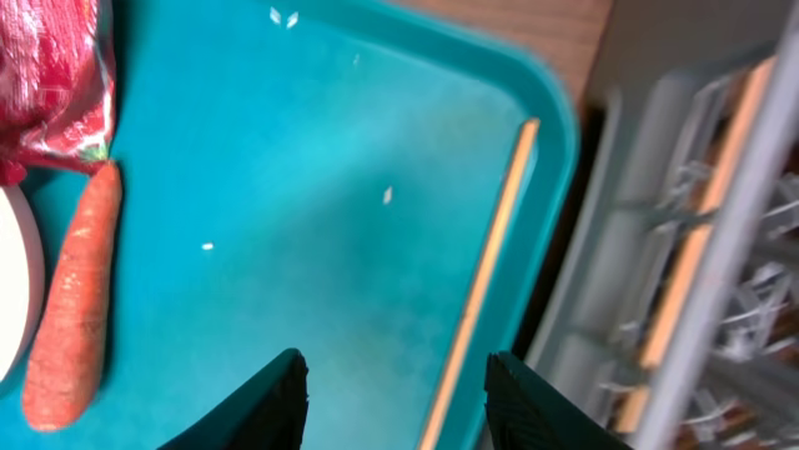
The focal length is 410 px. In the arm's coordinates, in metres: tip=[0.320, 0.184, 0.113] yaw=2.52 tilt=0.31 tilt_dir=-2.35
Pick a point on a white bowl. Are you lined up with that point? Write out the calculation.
White bowl: at (20, 243)
Going straight down, the gripper lands at: (385, 264)
Gap right in the picture ≈ -0.168 m
Gap up in the picture ≈ 0.014 m
Picture right, in the arm's axes = (cos(yaw), sin(yaw)) = (cos(2.52), sin(2.52)) = (-0.813, 0.582)
Picture up, in the arm's axes = (-sin(yaw), cos(yaw)) = (-0.582, -0.813)
Move = gap right × picture right + gap up × picture up = -0.168 × (-0.813, 0.582) + 0.014 × (-0.582, -0.813) = (0.128, -0.109) m
Target = tip + move = (0.320, 0.184) + (0.128, -0.109) = (0.448, 0.075) m
Length of the move = √(0.128² + (-0.109)²) = 0.168 m
Lined up (within 0.02 m)? 0.168 ≥ 0.02, so no
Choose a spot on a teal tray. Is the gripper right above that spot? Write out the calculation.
Teal tray: at (317, 133)
Going straight down, the gripper lands at: (385, 264)
Gap right in the picture ≈ -0.034 m
Gap up in the picture ≈ 0.067 m
Picture right, in the arm's axes = (cos(yaw), sin(yaw)) = (cos(2.52), sin(2.52)) = (-0.813, 0.582)
Picture up, in the arm's axes = (-sin(yaw), cos(yaw)) = (-0.582, -0.813)
Move = gap right × picture right + gap up × picture up = -0.034 × (-0.813, 0.582) + 0.067 × (-0.582, -0.813) = (-0.011, -0.074) m
Target = tip + move = (0.320, 0.184) + (-0.011, -0.074) = (0.309, 0.110) m
Length of the move = √((-0.011)² + (-0.074)²) = 0.075 m
Lined up (within 0.02 m)? 0.075 ≥ 0.02, so no
